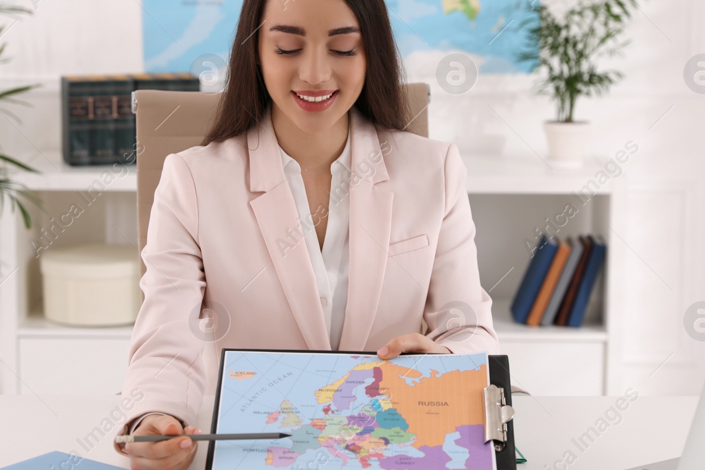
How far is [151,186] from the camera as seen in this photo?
187 centimetres

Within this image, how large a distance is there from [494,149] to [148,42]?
1.26 meters

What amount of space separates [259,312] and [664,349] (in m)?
2.14

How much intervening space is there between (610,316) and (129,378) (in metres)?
1.91

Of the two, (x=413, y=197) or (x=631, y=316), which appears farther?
(x=631, y=316)

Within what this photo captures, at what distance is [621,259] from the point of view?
2881 mm

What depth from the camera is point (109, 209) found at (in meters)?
3.22

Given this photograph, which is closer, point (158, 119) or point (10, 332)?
point (158, 119)

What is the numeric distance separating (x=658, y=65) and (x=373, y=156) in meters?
1.84

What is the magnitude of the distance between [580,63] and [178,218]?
1751 millimetres

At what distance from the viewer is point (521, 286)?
2976 millimetres

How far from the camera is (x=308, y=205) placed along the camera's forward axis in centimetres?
167

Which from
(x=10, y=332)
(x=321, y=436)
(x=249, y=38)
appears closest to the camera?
(x=321, y=436)

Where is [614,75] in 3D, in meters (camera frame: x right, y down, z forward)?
(0.90, -0.55, 3.15)

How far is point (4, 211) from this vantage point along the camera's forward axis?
2908 millimetres

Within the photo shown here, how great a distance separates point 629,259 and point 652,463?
2117 mm

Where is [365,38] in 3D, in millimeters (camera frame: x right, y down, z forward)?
(23, -337, 1560)

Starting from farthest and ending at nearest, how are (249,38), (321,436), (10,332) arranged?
1. (10,332)
2. (249,38)
3. (321,436)

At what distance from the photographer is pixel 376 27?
1.58 metres

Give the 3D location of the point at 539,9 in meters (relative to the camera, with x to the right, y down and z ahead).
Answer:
(0.62, -0.74, 3.01)

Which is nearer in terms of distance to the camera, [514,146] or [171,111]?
[171,111]

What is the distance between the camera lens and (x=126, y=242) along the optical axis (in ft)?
10.6

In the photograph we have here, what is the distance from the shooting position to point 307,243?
1628mm
